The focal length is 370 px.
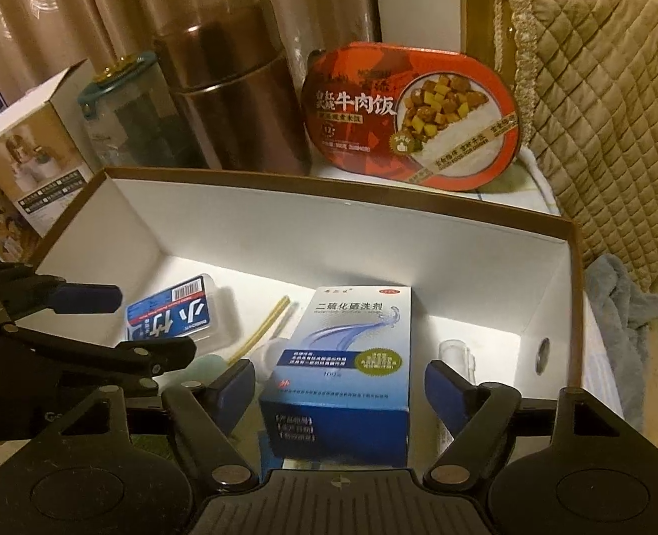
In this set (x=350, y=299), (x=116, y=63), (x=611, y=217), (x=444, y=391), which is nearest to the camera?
(x=444, y=391)

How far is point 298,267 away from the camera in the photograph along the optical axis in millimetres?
277

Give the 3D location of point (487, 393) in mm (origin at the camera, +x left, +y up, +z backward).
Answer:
(-42, -33, -89)

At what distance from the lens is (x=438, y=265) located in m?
0.212

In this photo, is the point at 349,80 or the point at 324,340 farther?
the point at 349,80

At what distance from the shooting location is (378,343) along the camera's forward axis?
184mm

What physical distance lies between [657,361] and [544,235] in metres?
0.608

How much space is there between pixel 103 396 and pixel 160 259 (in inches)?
11.95

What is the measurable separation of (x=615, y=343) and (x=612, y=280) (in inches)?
5.27

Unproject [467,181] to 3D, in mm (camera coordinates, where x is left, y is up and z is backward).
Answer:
(-126, 79, -320)

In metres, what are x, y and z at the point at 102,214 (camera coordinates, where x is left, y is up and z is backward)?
(0.196, 0.047, -0.279)

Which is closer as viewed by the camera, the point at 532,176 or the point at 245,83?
the point at 245,83

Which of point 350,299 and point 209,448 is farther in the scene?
point 350,299

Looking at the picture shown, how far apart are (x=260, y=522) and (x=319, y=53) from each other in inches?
14.33

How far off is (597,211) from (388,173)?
0.340 meters

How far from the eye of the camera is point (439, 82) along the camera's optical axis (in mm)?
278

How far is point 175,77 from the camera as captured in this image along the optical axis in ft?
0.907

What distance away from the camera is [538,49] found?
0.288 m

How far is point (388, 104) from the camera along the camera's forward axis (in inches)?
12.30

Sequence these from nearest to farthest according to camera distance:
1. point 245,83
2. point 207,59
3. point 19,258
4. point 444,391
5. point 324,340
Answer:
1. point 444,391
2. point 324,340
3. point 207,59
4. point 245,83
5. point 19,258

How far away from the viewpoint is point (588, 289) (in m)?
0.454

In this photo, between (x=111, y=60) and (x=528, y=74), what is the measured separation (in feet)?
4.286

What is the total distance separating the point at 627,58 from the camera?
0.271 meters
